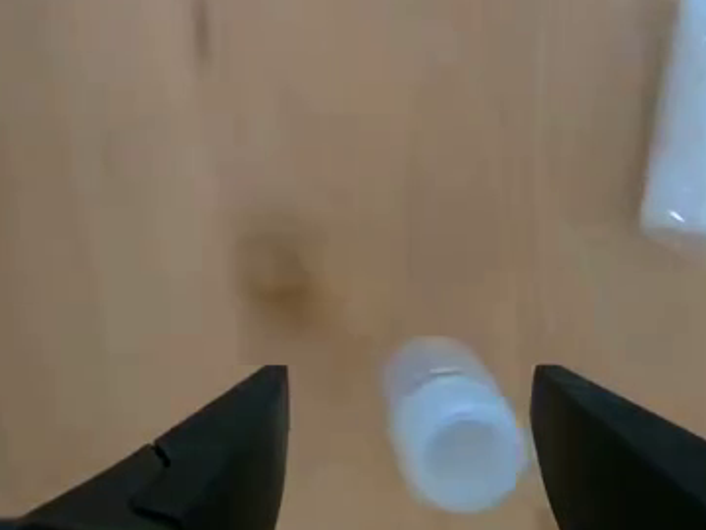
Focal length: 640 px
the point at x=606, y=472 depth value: 8cm
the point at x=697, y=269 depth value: 22cm
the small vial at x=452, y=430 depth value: 16cm
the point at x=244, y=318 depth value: 21cm
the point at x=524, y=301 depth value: 22cm
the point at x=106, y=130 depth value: 21cm
